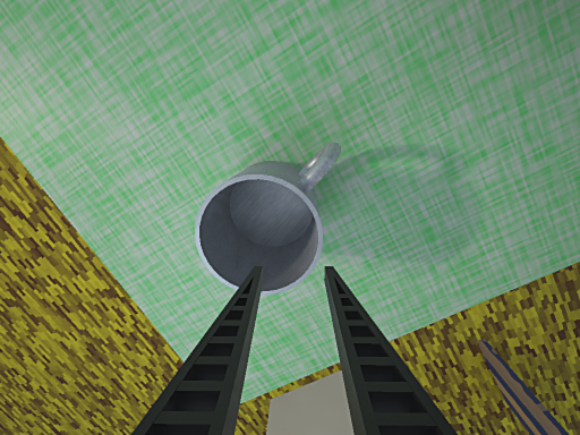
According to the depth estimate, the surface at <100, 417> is 165 cm from the camera.
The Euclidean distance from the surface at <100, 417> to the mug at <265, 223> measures 210 cm.
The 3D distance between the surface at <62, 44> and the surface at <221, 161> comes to 15 cm.
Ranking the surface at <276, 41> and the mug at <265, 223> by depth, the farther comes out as the mug at <265, 223>.
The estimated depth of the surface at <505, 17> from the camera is 21 cm.
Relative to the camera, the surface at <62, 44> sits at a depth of 23 cm.
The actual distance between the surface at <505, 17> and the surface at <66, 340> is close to 202 cm.
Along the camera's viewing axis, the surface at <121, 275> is 29 cm out.
